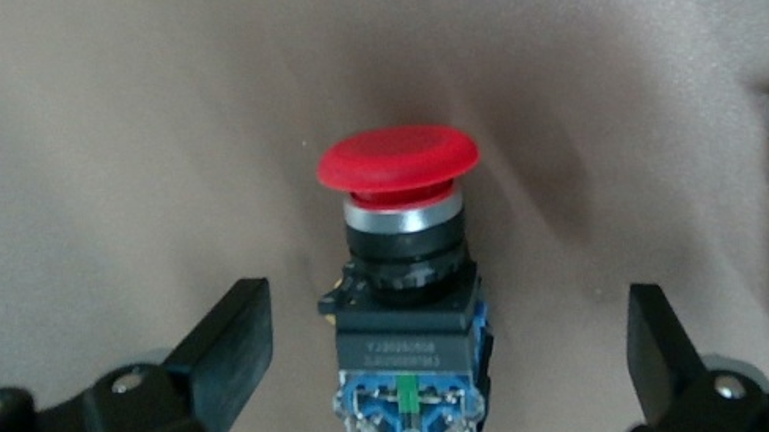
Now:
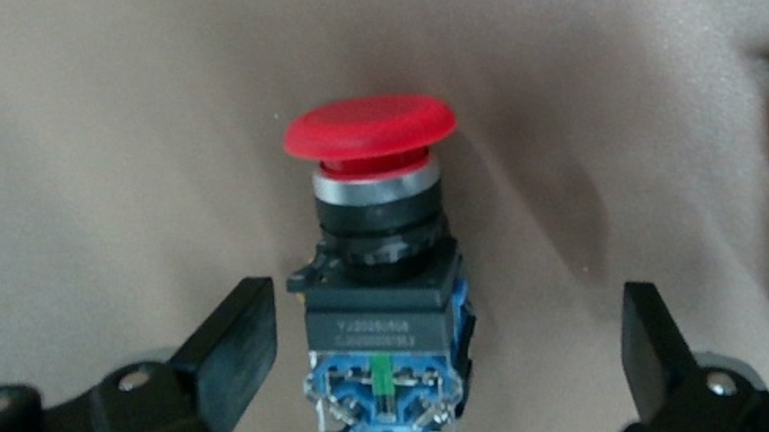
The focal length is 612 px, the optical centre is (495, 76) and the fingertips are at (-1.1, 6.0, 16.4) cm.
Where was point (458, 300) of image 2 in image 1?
[479, 322]
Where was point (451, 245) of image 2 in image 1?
[472, 268]
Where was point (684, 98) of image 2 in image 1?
[694, 130]
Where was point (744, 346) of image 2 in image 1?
[749, 358]
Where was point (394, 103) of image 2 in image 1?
[420, 135]
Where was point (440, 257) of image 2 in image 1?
[463, 281]
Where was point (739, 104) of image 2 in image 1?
[746, 137]
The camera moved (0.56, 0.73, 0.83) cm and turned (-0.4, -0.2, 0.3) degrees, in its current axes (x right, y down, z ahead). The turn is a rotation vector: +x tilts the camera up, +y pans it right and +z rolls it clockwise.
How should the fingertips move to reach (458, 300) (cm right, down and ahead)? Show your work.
In image 1: (479, 322)
Lens distortion: small
With the camera's turn undone = (479, 322) rotated by (0.4, 0.2, -0.3) degrees = (482, 317)
Shift in x = 482 - 458 = 24 px
Pixels from centre = 482 - 495 = -13 px
Depth = (focal length * move right - pixels from centre * move ahead) / shift = (612 * 0.56 - (-13) * 0.83) / 24 = (342.72 - (-10.79)) / 24 = 353.51 / 24 = 14.7 cm
Right of the camera = (x - centre x) * depth / focal length = (458 - 495) * 14.7 / 612 = -0.9 cm
Down from the camera = (y - centre y) * depth / focal length = (300 - 76) * 14.7 / 612 = 5.4 cm
From the fingertips = (right, down, depth) - fingertips = (-0.9, 5.4, 14.7) - (-1.1, 6.0, 16.4) = (0.2, -0.6, -1.7) cm
If I closed now, would that point be between the fingertips? yes
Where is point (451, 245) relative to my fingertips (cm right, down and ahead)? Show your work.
In image 1: (472, 268)
Lens distortion: small
With the camera's turn undone = (472, 268) rotated by (0.4, 0.2, -0.3) degrees = (475, 263)
Shift in x = 475 - 451 = 24 px
Pixels from centre = 475 - 495 = -20 px
Depth = (focal length * move right - pixels from centre * move ahead) / shift = (612 * 0.56 - (-20) * 0.83) / 24 = (342.72 - (-16.6)) / 24 = 359.32 / 24 = 15.0 cm
Right of the camera = (x - centre x) * depth / focal length = (451 - 495) * 15.0 / 612 = -1.1 cm
Down from the camera = (y - centre y) * depth / focal length = (245 - 76) * 15.0 / 612 = 4.1 cm
From the fingertips = (right, down, depth) - fingertips = (-1.1, 4.1, 15.0) - (-1.1, 6.0, 16.4) = (0.0, -1.9, -1.4) cm
If I closed now, would that point be between the fingertips? no
